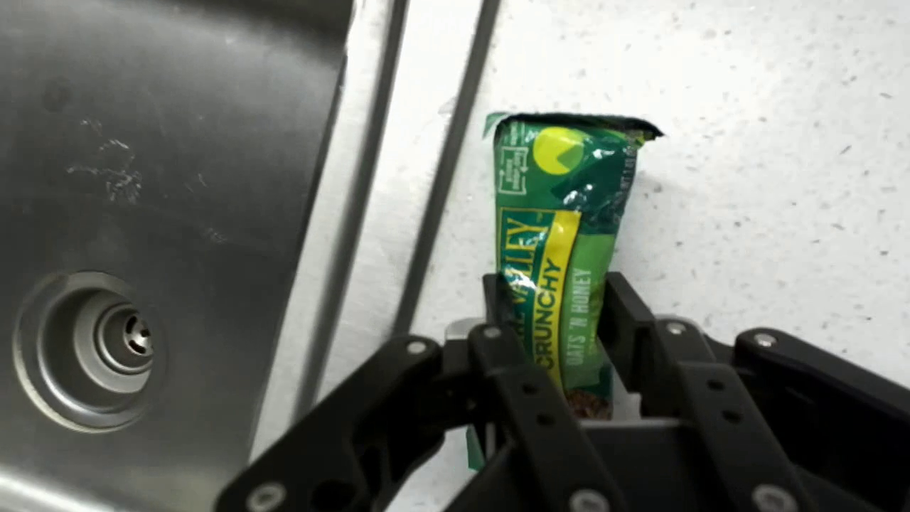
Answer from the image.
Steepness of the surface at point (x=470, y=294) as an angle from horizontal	0°
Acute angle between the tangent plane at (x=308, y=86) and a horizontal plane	2°
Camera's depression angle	81°
